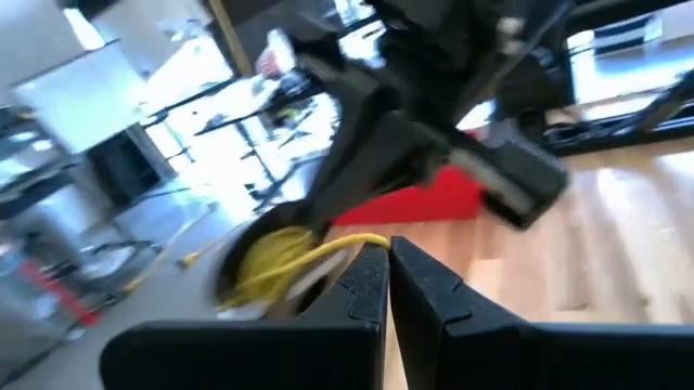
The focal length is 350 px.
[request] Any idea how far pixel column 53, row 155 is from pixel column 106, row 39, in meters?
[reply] 1.432
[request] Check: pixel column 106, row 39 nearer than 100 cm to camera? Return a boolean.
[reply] False
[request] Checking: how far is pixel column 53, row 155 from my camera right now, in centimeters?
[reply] 272.0
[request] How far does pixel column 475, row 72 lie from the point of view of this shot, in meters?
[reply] 0.181
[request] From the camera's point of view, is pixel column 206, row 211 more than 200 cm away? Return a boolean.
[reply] True
